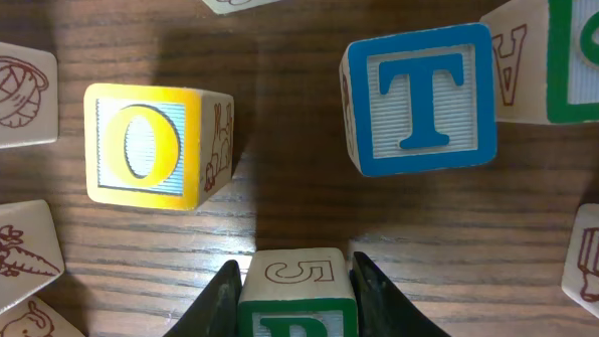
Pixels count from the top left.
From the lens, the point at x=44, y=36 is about 10.4 cm away.
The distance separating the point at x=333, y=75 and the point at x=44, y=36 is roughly 9.6 cm.
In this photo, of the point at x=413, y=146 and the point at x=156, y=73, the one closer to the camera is the point at x=413, y=146.
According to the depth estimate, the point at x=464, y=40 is 6.9 cm from the camera.
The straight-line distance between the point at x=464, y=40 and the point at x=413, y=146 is 2.4 cm.
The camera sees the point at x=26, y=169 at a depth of 11.2 cm.
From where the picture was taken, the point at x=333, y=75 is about 10.1 cm away.
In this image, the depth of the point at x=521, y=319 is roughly 11.1 cm.
